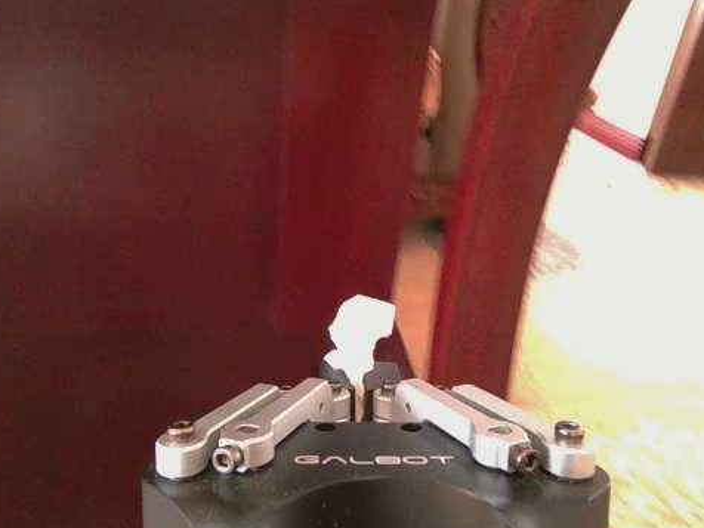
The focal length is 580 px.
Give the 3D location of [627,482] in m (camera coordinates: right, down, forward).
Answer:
(0.365, 0.290, 0.790)

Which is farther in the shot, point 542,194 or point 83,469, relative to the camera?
point 83,469

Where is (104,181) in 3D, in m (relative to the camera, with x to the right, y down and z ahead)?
(-0.304, -0.102, 0.692)

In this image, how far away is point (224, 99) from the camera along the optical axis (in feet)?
2.28

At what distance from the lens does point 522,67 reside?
37.4 centimetres

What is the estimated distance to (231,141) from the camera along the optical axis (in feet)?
2.37

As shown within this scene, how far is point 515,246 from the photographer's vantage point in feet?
1.50

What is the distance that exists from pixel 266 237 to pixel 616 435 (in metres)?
0.58

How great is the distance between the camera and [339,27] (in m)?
0.68

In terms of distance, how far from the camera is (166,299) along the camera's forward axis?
794 millimetres

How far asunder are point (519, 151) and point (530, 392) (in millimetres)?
612

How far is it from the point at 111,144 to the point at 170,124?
0.07 metres

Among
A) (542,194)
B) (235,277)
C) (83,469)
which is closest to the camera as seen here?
(542,194)

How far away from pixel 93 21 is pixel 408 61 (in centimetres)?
37.0

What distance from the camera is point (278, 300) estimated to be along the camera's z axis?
853 millimetres

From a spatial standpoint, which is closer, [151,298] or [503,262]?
[503,262]

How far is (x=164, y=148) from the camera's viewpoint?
0.70m

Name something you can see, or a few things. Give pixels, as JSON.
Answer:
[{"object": "white paper wad", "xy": [360, 323]}]
